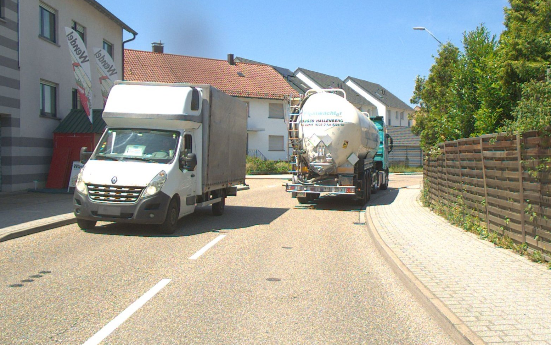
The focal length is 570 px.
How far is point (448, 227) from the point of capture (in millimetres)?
12223

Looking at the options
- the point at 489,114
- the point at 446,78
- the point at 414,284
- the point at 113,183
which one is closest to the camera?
the point at 414,284

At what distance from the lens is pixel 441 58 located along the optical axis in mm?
18060

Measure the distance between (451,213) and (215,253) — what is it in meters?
6.68

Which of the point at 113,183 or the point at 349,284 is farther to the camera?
the point at 113,183

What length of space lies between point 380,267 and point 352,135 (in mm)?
10362

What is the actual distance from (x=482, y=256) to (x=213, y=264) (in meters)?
4.11

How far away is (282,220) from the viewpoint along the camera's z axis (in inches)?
599

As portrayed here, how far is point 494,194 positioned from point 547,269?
9.81 ft

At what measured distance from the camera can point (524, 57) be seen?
1198cm

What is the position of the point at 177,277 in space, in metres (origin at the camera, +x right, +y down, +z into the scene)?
(-1.29, 1.32, 7.61)

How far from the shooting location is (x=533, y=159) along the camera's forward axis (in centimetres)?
831

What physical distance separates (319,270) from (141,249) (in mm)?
3310

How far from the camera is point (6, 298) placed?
630 centimetres

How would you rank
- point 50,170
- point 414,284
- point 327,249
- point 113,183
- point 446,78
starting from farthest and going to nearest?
point 50,170 → point 446,78 → point 113,183 → point 327,249 → point 414,284

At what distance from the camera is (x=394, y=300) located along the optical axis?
6.52 meters

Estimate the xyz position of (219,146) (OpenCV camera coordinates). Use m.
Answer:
(-1.39, -0.62, 14.41)

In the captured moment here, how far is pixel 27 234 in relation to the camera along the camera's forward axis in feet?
35.0

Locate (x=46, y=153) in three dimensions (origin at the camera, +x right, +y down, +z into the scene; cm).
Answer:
(-856, -68, 2167)

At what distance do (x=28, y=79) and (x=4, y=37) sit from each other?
1.95 m

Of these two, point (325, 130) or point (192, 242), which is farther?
point (325, 130)

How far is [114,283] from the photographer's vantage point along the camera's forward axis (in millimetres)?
7258

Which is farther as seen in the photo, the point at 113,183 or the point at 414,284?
the point at 113,183
